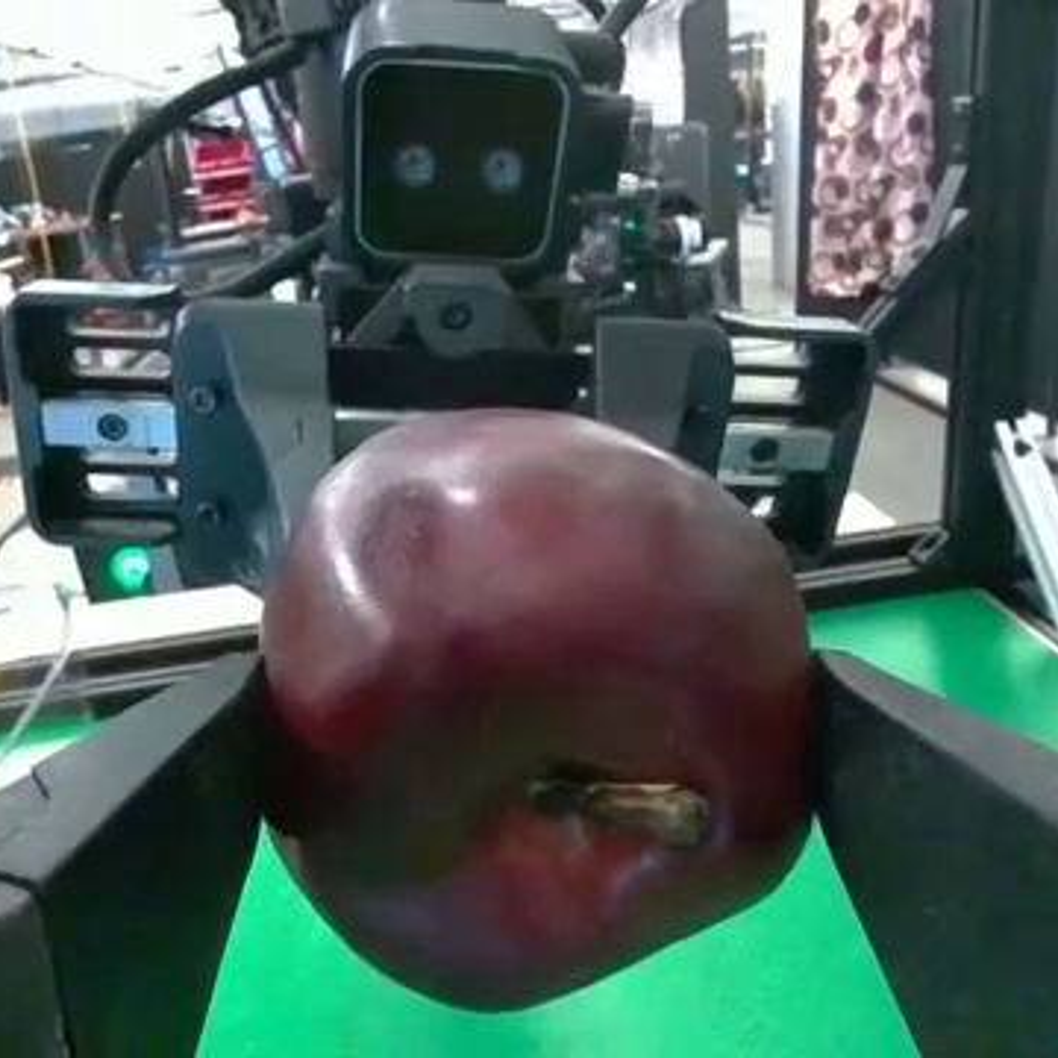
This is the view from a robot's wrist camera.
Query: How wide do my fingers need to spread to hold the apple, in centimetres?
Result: 5
